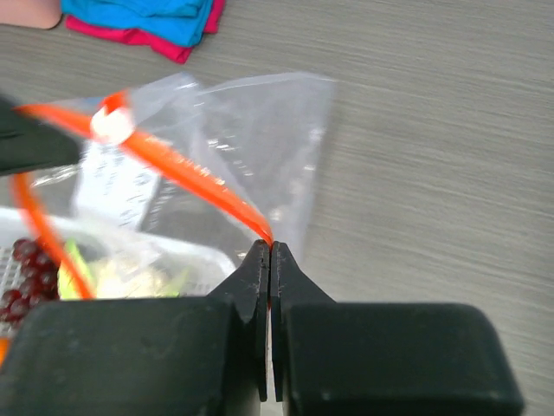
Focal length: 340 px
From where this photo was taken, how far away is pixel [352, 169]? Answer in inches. 18.5 inches.
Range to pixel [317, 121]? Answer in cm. 48.7 centimeters.
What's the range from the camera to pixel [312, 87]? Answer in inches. 19.6 inches.
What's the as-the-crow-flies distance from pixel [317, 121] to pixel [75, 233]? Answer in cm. 34.1 centimeters.
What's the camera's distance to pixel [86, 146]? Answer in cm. 22.8 centimeters.
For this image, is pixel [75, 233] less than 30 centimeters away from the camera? No.
